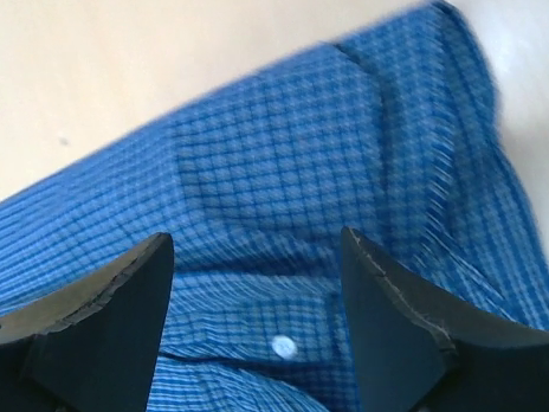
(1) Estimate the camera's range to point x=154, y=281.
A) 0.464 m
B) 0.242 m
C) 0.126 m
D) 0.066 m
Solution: C) 0.126 m
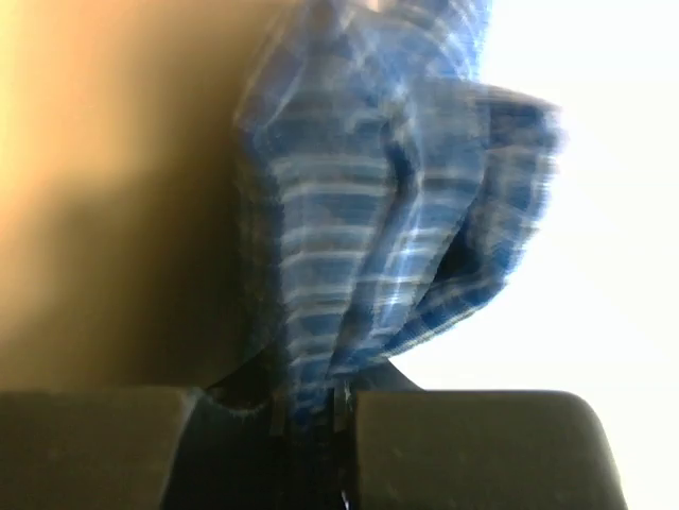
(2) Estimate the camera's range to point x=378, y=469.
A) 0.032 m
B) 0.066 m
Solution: A) 0.032 m
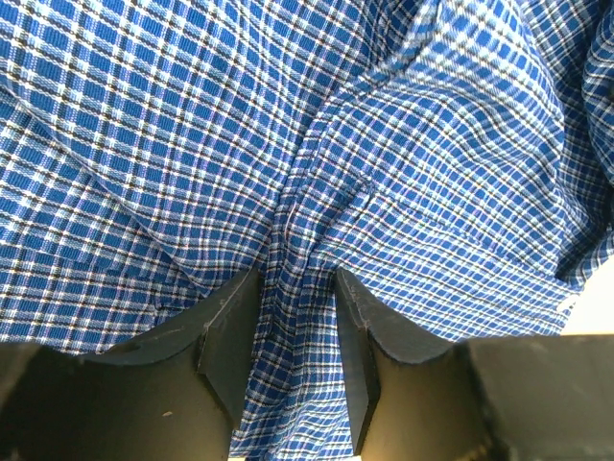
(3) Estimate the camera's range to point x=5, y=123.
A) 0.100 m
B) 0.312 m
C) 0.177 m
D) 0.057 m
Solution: A) 0.100 m
